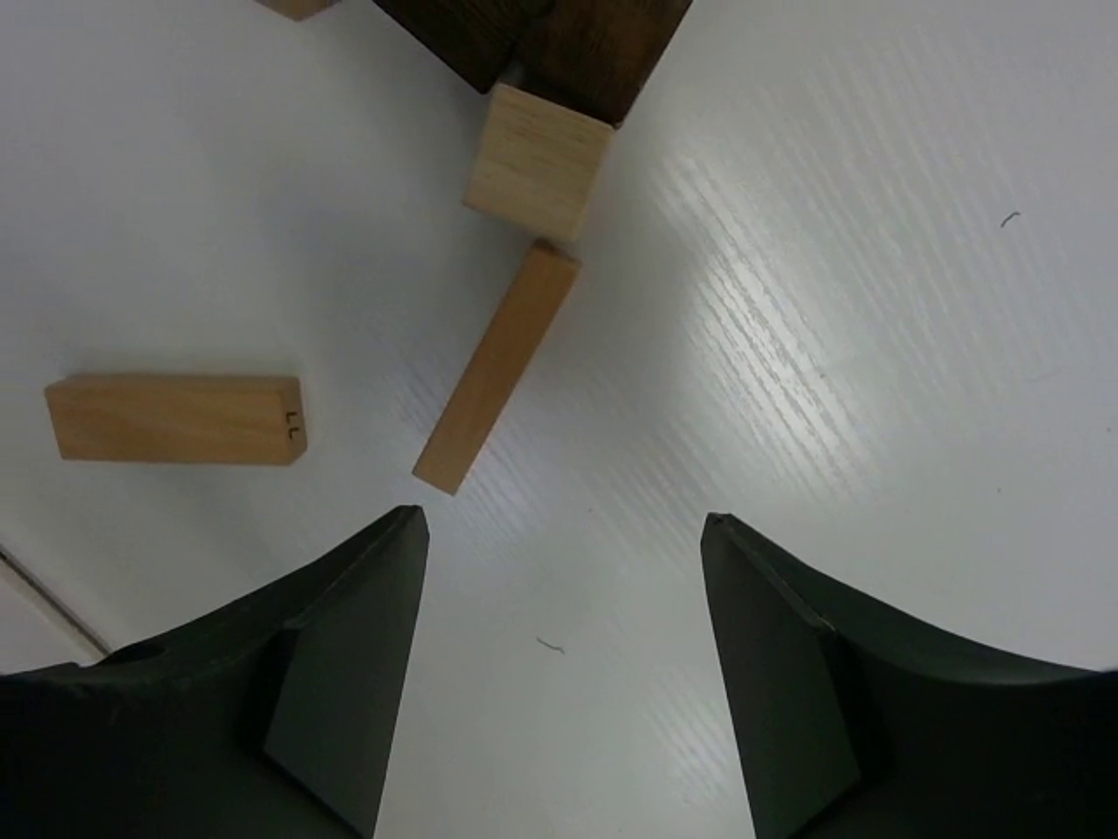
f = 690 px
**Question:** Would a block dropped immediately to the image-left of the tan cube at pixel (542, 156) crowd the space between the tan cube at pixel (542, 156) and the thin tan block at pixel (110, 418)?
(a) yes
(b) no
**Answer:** a

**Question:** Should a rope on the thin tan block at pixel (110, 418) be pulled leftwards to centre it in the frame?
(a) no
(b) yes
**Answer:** a

